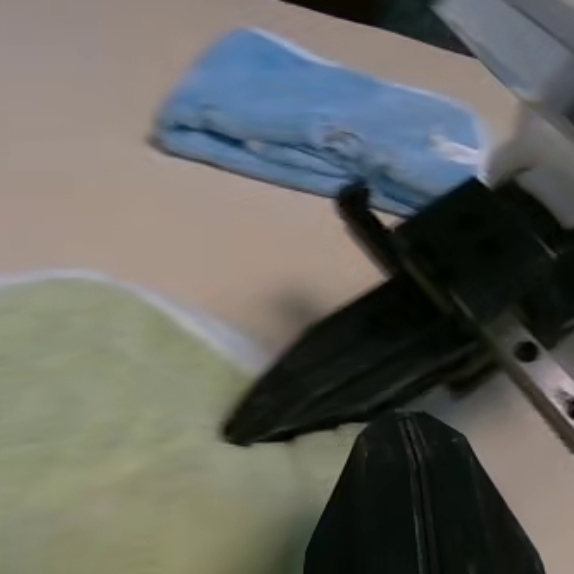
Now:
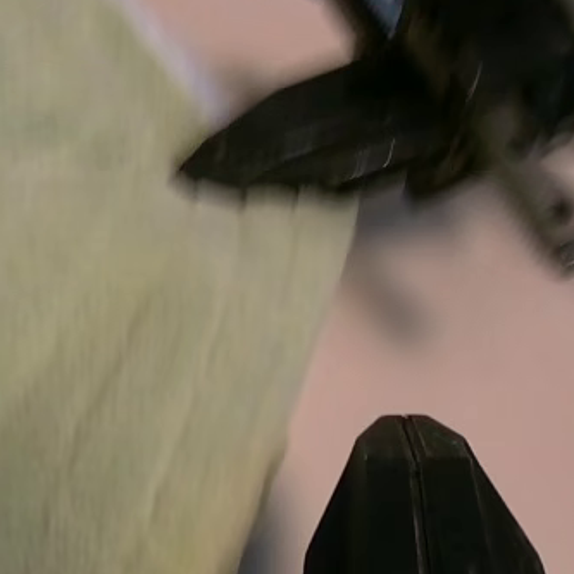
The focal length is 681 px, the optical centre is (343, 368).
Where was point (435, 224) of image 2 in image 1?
[495, 383]
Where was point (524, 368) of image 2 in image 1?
out of view
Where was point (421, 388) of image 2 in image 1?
hidden
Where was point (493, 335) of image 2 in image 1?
[569, 487]
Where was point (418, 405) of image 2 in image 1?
out of view
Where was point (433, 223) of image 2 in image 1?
[493, 382]
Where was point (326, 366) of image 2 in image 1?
hidden
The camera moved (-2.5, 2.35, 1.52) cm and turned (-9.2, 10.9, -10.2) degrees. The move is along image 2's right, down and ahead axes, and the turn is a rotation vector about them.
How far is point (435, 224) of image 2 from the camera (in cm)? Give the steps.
Same point in image 1: (495, 383)
Lens distortion: small
Without the rotation = (495, 383) rotated by (9.2, -10.9, 10.2) degrees = (369, 289)
Disparity in x = 369 - 435 = -66 px
Pixels from centre = 369 - 343 = 26 px
Depth = (focal length · move right - pixels from centre · move ahead) / disparity = (681 · (-2.5) - 26 · 1.52) / (-66) = (-1702.5 - 39.52) / (-66) = -1742.02 / (-66) = 26.4 cm
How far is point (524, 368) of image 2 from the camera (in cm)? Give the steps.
Same point in image 1: out of view, so can't triangulate
Depth ≈ 23.8 cm
